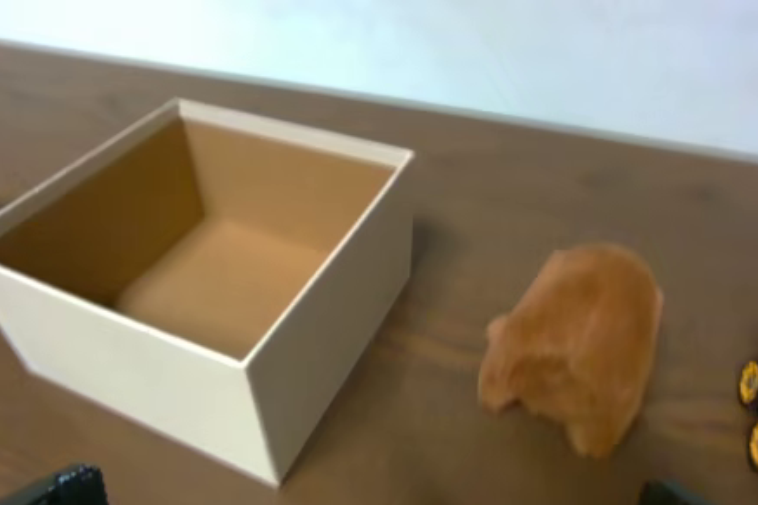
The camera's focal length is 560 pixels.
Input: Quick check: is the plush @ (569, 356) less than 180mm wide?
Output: yes
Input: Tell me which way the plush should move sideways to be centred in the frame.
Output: left
